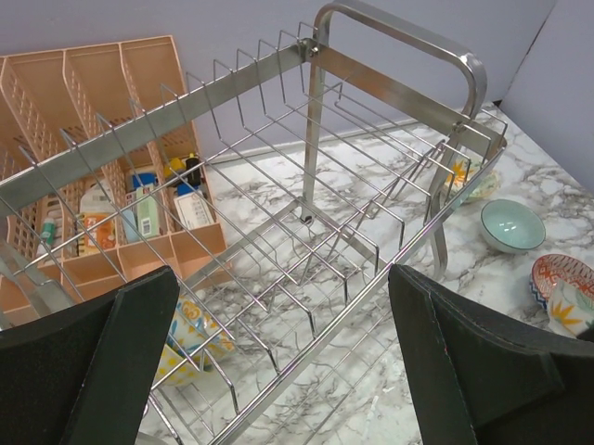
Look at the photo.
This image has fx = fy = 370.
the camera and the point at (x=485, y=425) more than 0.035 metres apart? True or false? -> true
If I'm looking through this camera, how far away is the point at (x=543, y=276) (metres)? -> approx. 0.639 metres
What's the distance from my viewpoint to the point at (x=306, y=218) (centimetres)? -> approx. 69.8 centimetres
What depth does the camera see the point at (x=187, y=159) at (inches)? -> approx. 29.7 inches
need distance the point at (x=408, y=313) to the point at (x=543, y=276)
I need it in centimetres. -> approx. 65.2 centimetres
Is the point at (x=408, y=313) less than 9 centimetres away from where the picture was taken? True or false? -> false
